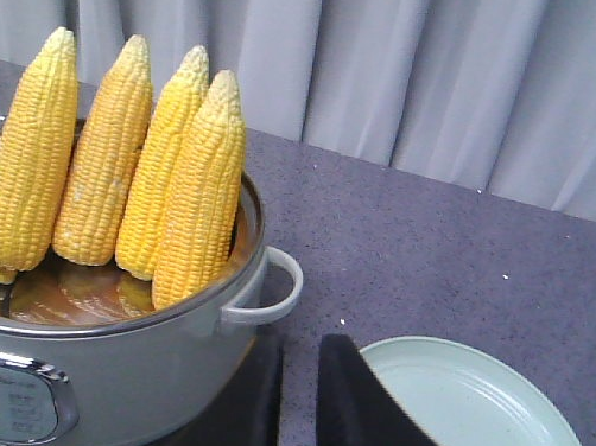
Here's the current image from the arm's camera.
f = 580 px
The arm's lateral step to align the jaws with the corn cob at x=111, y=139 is 13.9 centimeters to the left.
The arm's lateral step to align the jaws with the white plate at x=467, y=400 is 13.4 centimeters to the right.
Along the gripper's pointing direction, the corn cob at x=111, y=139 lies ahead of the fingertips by 33.4 centimeters.
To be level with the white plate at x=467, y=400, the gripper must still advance 28.4 centimeters.
